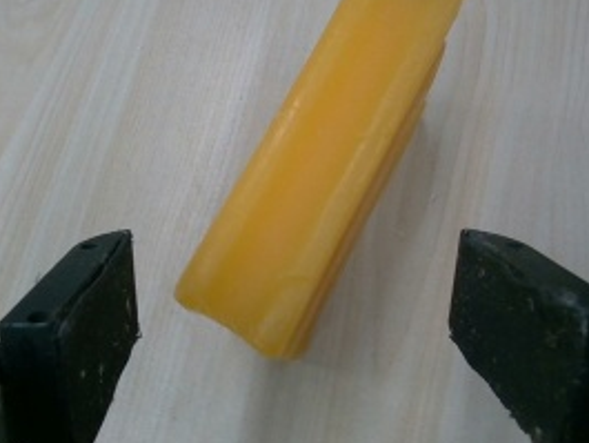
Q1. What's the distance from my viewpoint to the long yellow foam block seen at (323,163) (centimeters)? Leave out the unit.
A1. 12.3

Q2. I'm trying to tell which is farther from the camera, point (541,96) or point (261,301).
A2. point (541,96)

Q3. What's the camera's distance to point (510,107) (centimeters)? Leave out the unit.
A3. 19.8

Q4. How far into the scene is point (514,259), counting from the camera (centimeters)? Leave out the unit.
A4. 8.7

